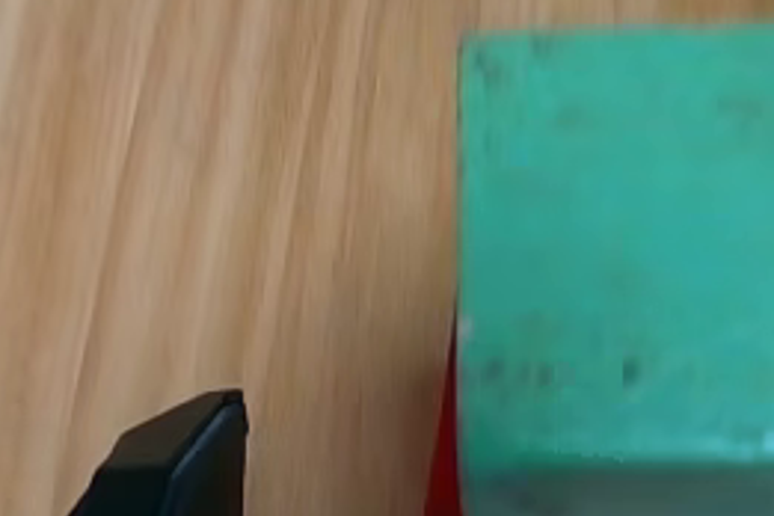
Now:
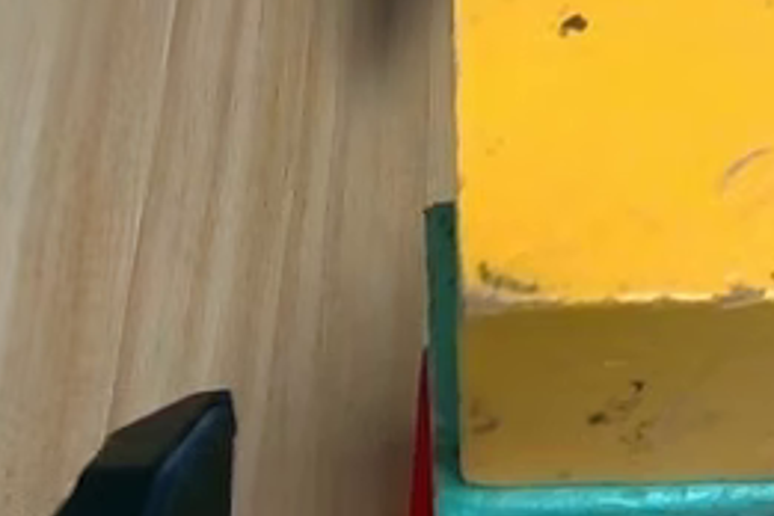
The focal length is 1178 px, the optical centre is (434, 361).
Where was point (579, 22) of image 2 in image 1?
moved
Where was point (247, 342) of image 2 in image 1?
[255, 247]
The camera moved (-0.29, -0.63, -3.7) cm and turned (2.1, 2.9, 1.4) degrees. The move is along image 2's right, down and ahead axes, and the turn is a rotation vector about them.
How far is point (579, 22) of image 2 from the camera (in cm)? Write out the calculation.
Same point in image 1: it moved, so can't triangulate
Estimated depth ≈ 10.3 cm
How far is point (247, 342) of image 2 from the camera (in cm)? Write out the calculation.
Same point in image 1: (255, 247)
Lens distortion: small
Without the rotation = (255, 247) rotated by (-2.1, -2.9, -1.4) degrees = (192, 295)
Disparity in x = 192 − 247 = -55 px
Pixels from centre = 192 − 434 = -242 px
Depth = (focal length × move right − pixels from centre × move ahead) ÷ disparity = (1178 × (-0.29) − (-242) × (-3.7)) ÷ (-55) = (-341.62 − 895.4) ÷ (-55) = -1237.02 ÷ (-55) = 22.5 cm
